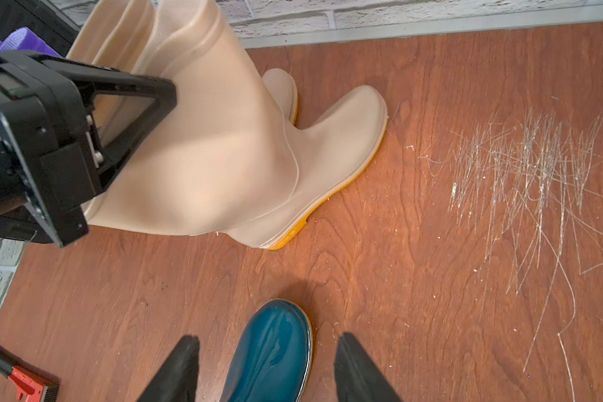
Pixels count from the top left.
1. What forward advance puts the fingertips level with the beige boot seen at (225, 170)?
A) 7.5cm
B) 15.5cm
B
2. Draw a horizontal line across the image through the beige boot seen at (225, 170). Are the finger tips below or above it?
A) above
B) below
B
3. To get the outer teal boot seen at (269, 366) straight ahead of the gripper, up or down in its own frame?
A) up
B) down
B
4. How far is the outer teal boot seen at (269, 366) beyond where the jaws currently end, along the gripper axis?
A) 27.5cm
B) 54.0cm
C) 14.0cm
C
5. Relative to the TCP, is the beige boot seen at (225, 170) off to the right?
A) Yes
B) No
B
